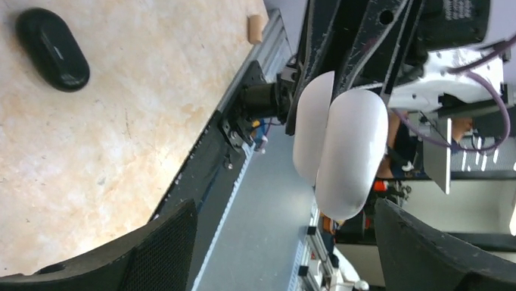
fingertip-to-black oval case at column 44, row 34 lateral offset: left: 18.9 centimeters
the black oval case at column 44, row 34 distance along gripper axis: 15.8 centimeters
